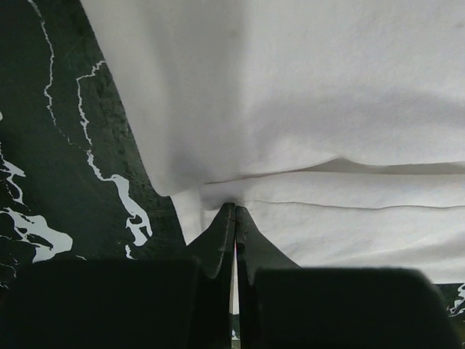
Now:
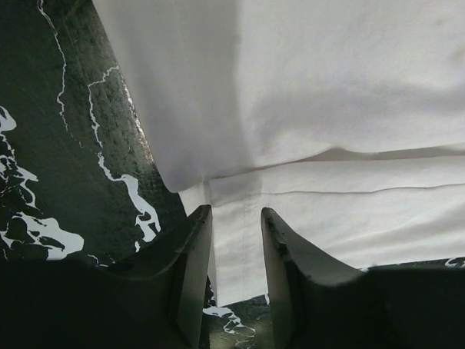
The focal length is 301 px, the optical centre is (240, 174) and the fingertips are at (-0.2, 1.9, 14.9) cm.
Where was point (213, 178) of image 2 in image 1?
[206, 183]
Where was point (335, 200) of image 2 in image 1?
[337, 214]
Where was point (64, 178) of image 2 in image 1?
[53, 175]
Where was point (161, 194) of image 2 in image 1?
[153, 197]
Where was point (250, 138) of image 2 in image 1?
[246, 143]
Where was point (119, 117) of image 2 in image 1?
[109, 113]
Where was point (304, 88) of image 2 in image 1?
[307, 92]
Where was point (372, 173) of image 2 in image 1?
[379, 188]
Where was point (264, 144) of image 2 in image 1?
[262, 150]
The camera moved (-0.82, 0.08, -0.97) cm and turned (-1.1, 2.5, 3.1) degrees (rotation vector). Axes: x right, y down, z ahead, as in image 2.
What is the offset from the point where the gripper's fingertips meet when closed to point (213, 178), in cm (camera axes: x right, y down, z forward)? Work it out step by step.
Match in image 1: (206, 183)
Lens distortion: small
Corrected for the turn = (206, 183) rotated by (1.1, -2.5, -3.1) degrees = (193, 179)
Shift in x = 193 - 213 = -20 px
Pixels from centre = 193 - 240 = -47 px
Depth = (focal length * move right - pixels from centre * move ahead) / shift = (301 * (-0.82) - (-47) * (-0.97)) / (-20) = (-246.82 - 45.59) / (-20) = -292.41 / (-20) = 14.6 cm
Right of the camera = (x - centre x) * depth / focal length = (213 - 240) * 14.6 / 301 = -1.3 cm
Down from the camera = (y - centre y) * depth / focal length = (178 - 174) * 14.6 / 301 = 0.2 cm
From the fingertips = (right, down, depth) - fingertips = (-1.3, 0.2, 14.6) - (-0.2, 1.9, 14.9) = (-1.1, -1.7, -0.3) cm
If I closed now, would that point be between the fingertips? maybe
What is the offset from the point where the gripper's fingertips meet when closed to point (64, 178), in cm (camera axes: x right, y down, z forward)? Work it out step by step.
Match in image 1: (53, 175)
Lens distortion: small
Corrected for the turn = (53, 175) rotated by (1.1, -2.5, -3.1) degrees = (35, 180)
Shift in x = 35 - 64 = -29 px
Pixels from centre = 35 - 240 = -205 px
Depth = (focal length * move right - pixels from centre * move ahead) / shift = (301 * (-0.82) - (-205) * (-0.97)) / (-29) = (-246.82 - 198.85) / (-29) = -445.67 / (-29) = 15.4 cm
Right of the camera = (x - centre x) * depth / focal length = (64 - 240) * 15.4 / 301 = -9.0 cm
Down from the camera = (y - centre y) * depth / focal length = (178 - 174) * 15.4 / 301 = 0.2 cm
From the fingertips = (right, down, depth) - fingertips = (-9.0, 0.2, 15.4) - (-0.2, 1.9, 14.9) = (-8.8, -1.7, 0.5) cm
If I closed now, would that point be between the fingertips? no
